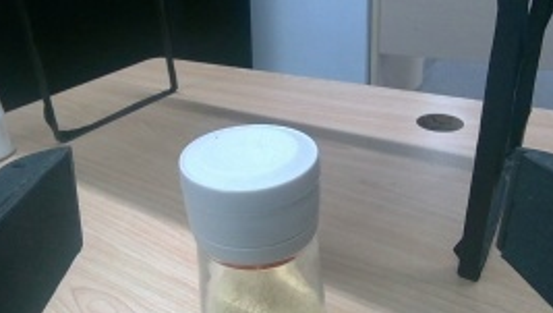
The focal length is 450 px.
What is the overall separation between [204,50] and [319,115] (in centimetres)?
137.8

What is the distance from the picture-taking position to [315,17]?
1.95 m

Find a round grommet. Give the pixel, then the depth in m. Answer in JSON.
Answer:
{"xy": [440, 123], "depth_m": 0.625}

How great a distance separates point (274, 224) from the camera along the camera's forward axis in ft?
0.65

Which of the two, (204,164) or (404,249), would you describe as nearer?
(204,164)

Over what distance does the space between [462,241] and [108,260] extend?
11.65 inches

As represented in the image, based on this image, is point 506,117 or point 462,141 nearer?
point 506,117

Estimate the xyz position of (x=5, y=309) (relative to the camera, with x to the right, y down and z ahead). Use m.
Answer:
(-0.045, 0.026, 0.074)

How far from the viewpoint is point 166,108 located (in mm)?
733

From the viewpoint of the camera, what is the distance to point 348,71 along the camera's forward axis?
1960 millimetres

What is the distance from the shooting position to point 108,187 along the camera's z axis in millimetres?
514

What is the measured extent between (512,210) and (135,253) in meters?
0.36

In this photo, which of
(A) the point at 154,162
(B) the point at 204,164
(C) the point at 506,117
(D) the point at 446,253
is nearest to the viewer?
(B) the point at 204,164

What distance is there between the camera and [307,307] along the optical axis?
231mm

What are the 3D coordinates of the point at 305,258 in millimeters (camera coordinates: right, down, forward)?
(14, 49, 222)

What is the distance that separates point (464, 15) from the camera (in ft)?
5.13

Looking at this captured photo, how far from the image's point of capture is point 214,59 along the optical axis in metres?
1.98

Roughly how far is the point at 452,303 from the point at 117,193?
35.2 cm
